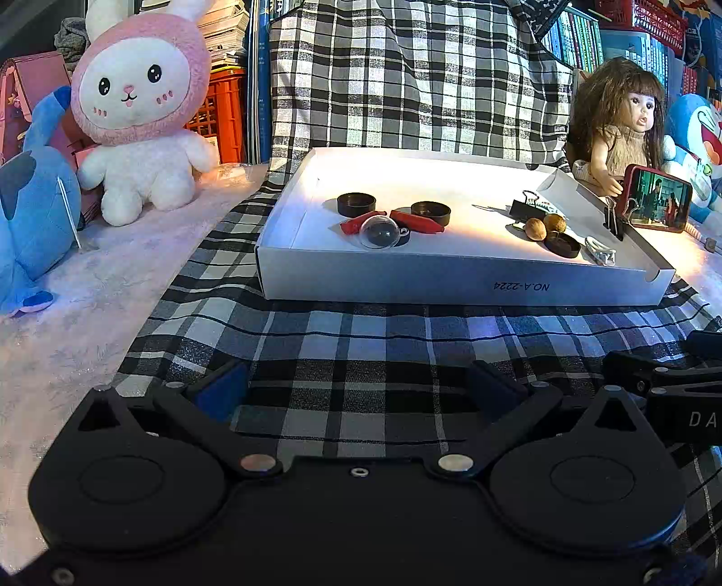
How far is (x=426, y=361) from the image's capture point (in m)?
0.159

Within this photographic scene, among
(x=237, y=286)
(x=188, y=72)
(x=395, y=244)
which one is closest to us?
(x=237, y=286)

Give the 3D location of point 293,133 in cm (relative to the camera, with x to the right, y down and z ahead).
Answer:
(-7.4, -17.3, 35.6)

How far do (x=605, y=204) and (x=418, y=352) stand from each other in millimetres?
264

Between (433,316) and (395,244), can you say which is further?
(395,244)

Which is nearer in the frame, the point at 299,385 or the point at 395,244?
the point at 299,385

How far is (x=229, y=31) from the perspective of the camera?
303mm

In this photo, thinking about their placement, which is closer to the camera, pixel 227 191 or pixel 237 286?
pixel 237 286

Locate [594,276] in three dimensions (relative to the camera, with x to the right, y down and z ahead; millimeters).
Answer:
(149, -4, 175)

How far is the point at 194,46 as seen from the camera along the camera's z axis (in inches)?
9.75

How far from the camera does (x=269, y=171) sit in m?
0.357

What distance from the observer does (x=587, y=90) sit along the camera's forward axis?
0.332 metres

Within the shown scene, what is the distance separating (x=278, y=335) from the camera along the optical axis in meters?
0.171

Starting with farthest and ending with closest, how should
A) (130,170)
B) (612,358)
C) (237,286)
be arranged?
(130,170)
(237,286)
(612,358)

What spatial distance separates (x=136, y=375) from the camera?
0.134m

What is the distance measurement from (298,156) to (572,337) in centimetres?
32.7

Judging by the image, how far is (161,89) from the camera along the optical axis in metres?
0.248

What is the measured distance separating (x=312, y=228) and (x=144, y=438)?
0.219 meters

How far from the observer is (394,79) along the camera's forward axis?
336mm

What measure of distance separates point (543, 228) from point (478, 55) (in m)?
0.263

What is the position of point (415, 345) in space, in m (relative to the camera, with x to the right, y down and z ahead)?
(0.029, 0.031, 0.167)

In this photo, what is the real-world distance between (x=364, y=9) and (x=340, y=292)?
36.0cm

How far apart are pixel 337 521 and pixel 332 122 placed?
1.260 ft
